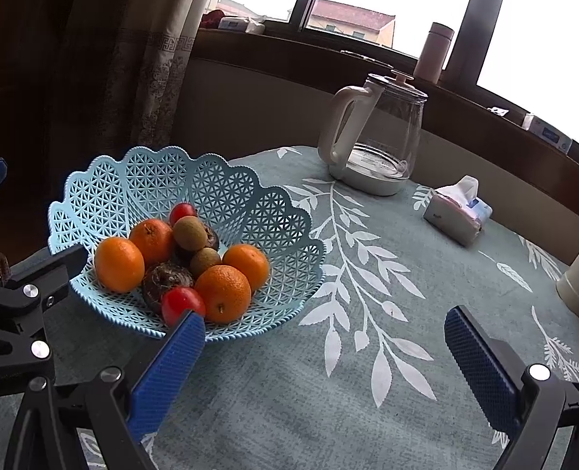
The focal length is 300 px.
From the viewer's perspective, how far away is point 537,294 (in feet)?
1.101

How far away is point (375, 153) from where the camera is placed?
471 mm

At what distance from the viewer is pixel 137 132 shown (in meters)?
0.901

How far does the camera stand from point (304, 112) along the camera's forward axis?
77.0 centimetres

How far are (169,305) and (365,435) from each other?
0.146 meters

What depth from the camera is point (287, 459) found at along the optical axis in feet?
0.451

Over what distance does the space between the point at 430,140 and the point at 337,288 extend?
0.545 metres

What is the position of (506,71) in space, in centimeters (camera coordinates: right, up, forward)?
(59.9, 46.4, 58.8)

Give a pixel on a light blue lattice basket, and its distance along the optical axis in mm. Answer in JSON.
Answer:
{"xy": [249, 204], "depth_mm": 301}

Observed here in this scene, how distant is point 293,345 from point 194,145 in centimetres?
94.4

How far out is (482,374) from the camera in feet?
0.244

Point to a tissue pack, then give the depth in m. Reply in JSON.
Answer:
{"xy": [457, 214], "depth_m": 0.413}

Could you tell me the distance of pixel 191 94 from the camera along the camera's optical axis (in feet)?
3.045

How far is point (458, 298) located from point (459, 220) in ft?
0.538

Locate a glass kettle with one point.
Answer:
(376, 137)

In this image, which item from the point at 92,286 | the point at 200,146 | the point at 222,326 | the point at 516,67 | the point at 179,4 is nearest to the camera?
the point at 92,286

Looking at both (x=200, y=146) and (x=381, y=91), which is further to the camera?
(x=200, y=146)

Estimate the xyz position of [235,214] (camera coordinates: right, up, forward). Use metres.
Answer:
(-0.055, 0.020, 0.299)

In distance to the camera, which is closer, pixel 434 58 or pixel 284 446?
pixel 284 446

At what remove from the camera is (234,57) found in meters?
0.804
